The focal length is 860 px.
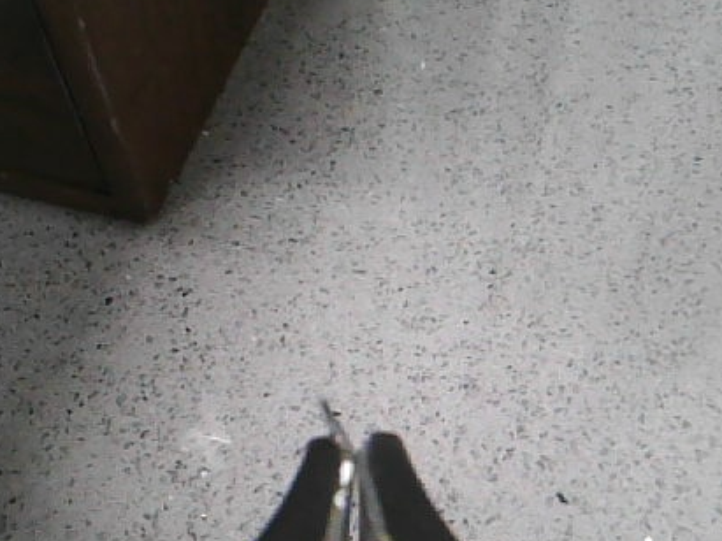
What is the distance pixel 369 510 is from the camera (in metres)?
0.093

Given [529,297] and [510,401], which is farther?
[529,297]

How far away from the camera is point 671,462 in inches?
10.46

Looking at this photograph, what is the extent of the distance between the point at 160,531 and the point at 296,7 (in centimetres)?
23.6

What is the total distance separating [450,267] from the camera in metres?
0.308

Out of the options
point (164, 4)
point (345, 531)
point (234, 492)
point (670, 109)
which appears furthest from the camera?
point (670, 109)

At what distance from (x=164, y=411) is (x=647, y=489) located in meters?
0.153

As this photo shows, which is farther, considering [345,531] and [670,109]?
[670,109]

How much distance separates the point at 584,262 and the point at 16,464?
0.201 m

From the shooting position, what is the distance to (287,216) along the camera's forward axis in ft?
1.053

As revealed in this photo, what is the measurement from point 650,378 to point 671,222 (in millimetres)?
66

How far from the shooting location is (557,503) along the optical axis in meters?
0.260

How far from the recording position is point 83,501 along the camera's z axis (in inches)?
10.40

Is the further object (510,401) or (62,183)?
(62,183)

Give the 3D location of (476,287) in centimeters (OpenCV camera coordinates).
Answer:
(4.1, 0.6, 30.3)

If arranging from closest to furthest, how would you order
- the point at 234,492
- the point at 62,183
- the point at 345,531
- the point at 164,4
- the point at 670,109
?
1. the point at 345,531
2. the point at 234,492
3. the point at 164,4
4. the point at 62,183
5. the point at 670,109

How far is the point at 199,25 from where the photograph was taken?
0.318m

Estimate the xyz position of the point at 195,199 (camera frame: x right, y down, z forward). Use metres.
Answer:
(-0.063, -0.027, 0.326)

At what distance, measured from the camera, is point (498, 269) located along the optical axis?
1.006 ft

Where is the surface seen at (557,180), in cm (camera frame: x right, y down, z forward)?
(7.5, -3.5, 32.8)

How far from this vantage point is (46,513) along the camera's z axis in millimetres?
263

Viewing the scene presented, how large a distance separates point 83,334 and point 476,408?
0.136 metres

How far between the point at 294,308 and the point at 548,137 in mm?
125
